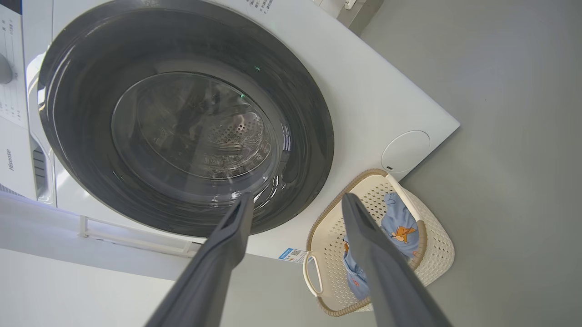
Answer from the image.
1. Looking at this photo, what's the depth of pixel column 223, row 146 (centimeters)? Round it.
46 centimeters
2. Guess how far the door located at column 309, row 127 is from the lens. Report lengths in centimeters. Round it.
36 centimeters
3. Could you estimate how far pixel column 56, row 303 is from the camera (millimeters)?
1220 millimeters
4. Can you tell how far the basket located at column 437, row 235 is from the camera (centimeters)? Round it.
35 centimeters
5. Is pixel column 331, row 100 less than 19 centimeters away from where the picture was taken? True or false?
false
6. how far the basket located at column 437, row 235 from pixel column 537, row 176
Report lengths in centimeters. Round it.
17 centimeters
